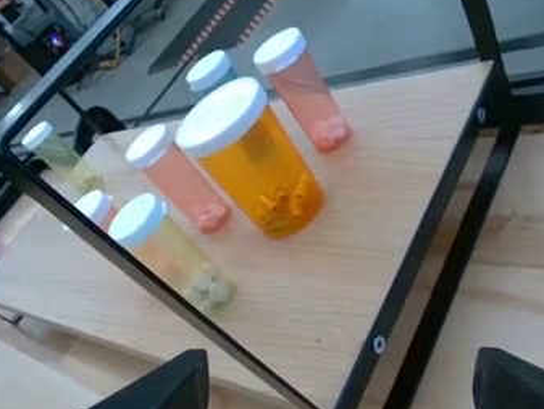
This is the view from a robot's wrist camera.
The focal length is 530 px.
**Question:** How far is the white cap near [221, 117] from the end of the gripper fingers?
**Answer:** 14.7 cm from the fingertips.

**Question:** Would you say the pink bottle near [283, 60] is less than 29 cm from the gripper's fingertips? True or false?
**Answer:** True

